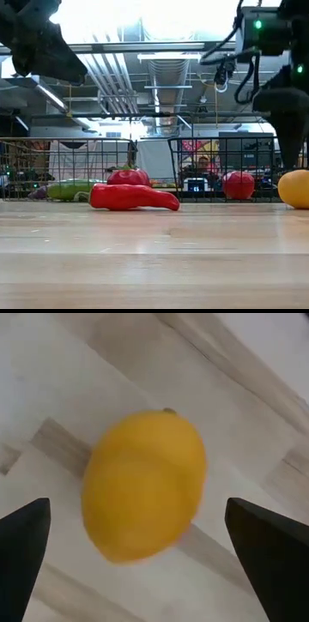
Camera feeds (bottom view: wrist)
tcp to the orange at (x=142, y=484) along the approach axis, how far 0.8 centimeters forward.
